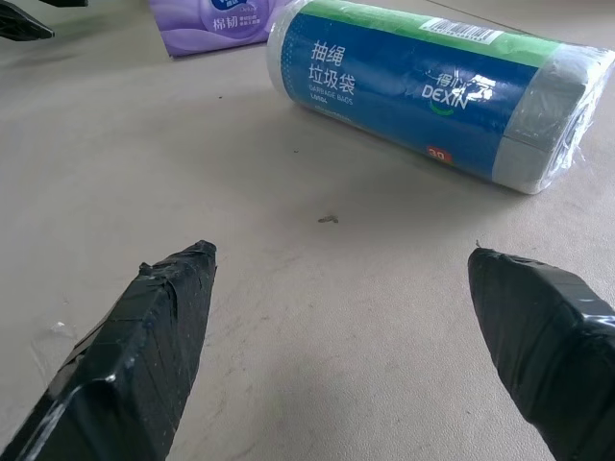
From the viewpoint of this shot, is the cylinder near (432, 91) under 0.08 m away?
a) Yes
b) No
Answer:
b
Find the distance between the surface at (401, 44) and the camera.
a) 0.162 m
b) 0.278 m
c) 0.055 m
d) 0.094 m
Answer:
a
